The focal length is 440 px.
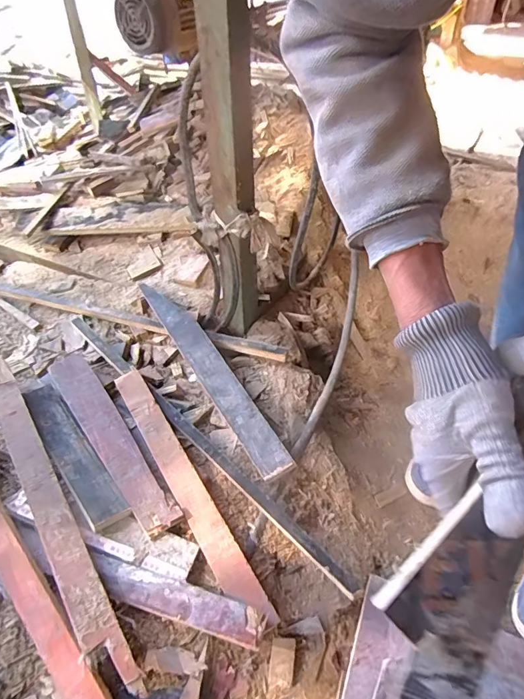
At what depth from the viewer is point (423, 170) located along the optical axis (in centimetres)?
29.4

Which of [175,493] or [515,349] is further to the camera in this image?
[175,493]

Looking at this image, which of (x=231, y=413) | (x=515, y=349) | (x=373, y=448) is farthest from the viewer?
(x=373, y=448)

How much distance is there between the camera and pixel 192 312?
2.454ft

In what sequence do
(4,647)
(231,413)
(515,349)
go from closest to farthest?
(515,349), (4,647), (231,413)

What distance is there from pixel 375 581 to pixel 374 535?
6.1cm

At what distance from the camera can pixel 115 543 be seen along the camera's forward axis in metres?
0.494

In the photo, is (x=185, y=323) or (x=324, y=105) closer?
(x=324, y=105)

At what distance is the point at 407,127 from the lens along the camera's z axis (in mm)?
297

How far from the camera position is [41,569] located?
1.552ft

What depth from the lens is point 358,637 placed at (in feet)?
1.547

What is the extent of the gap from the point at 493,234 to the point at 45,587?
4.352 ft

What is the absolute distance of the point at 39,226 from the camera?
0.879 m

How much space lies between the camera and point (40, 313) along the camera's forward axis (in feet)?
2.700

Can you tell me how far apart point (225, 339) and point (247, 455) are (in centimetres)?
20.0

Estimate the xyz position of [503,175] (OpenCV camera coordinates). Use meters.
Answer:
(0.816, -0.588, 1.471)

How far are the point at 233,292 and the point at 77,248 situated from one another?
16.25 inches

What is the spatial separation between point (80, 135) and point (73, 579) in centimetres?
125.1

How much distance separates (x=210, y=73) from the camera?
0.502 metres

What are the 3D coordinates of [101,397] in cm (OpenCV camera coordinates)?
(-23.5, 7.0, 64.0)

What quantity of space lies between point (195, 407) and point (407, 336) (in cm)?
42.6

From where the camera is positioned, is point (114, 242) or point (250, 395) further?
point (114, 242)

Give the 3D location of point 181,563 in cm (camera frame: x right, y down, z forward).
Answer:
(-9.1, 24.2, 48.8)
